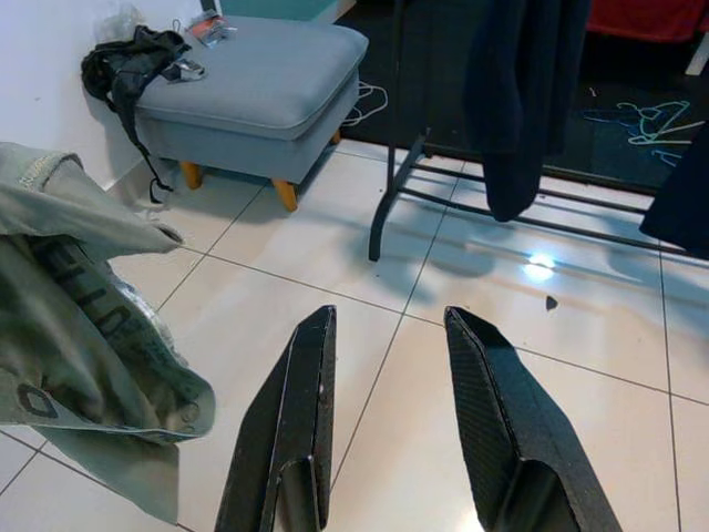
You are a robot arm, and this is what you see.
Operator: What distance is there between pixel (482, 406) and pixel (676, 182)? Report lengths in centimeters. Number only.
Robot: 95.4
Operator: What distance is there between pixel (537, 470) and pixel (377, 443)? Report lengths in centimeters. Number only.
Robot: 79.6
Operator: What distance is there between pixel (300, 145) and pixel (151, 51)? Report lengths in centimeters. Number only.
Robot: 41.9
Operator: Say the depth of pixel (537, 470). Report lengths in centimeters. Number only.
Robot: 6.6
